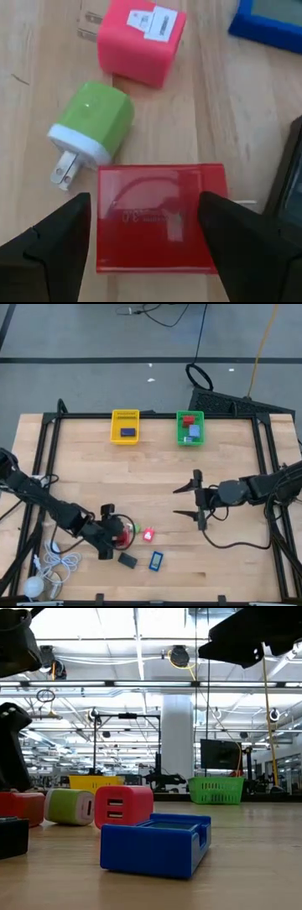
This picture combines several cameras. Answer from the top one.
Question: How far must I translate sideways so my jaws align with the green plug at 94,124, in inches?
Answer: left: 0.8

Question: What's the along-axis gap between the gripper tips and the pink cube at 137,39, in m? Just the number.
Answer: 0.046

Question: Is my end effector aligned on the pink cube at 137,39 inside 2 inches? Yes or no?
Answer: No

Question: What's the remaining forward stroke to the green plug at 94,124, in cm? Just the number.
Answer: 2.7

